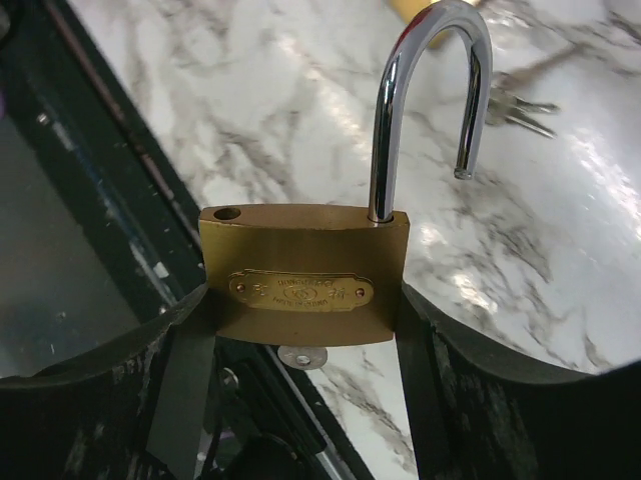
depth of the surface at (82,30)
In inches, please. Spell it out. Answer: Fourteen inches
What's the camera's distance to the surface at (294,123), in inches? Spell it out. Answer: Eleven inches
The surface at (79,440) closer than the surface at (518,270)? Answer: Yes
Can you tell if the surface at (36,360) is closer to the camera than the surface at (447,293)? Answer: No
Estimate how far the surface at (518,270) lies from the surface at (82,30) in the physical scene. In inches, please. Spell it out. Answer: Seventeen inches
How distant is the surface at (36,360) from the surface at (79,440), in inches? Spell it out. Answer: Twenty-five inches
